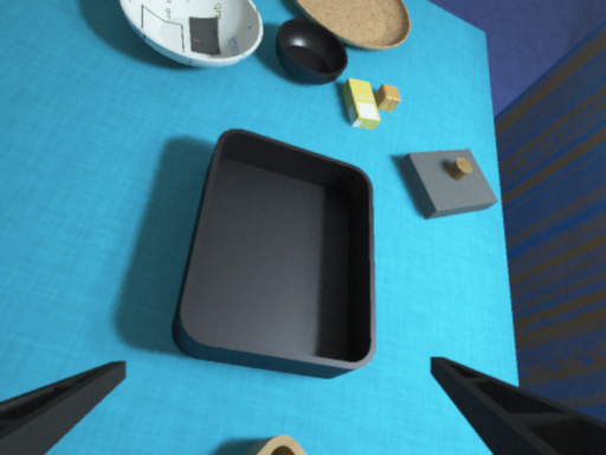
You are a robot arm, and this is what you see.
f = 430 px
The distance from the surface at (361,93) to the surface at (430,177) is 157 millimeters.
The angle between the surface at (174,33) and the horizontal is 0 degrees.
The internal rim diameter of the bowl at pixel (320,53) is 99 millimeters.
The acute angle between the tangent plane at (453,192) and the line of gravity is 90 degrees.
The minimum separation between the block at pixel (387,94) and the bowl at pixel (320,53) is 64 millimeters.
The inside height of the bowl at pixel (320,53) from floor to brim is 32 millimeters.
